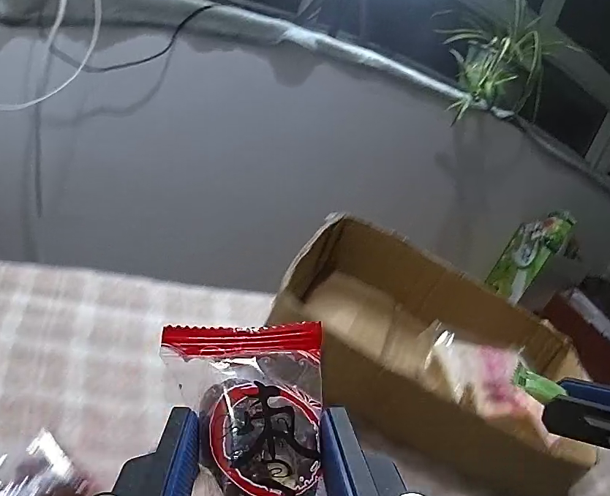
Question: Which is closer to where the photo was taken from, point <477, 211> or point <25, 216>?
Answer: point <25, 216>

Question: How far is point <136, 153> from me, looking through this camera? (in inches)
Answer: about 25.6 inches

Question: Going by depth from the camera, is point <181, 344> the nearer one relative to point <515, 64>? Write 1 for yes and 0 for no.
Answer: 1

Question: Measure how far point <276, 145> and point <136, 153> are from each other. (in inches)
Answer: about 8.6 inches

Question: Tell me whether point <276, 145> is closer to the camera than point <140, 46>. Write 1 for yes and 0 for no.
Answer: 0

